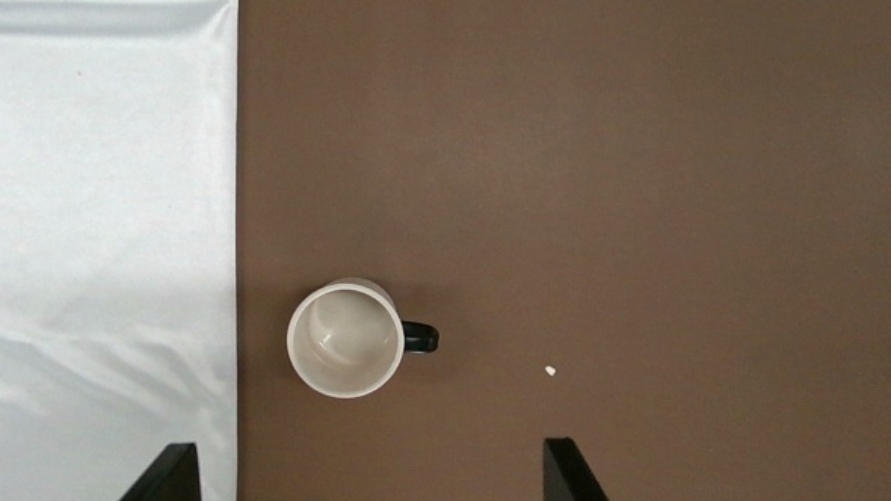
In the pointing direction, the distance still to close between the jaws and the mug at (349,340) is 38.2 cm.
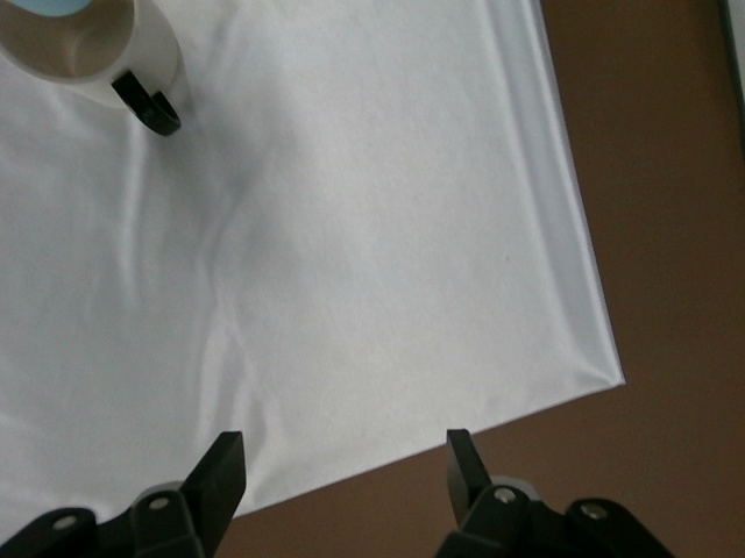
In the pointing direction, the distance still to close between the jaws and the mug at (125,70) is 14.0 cm.
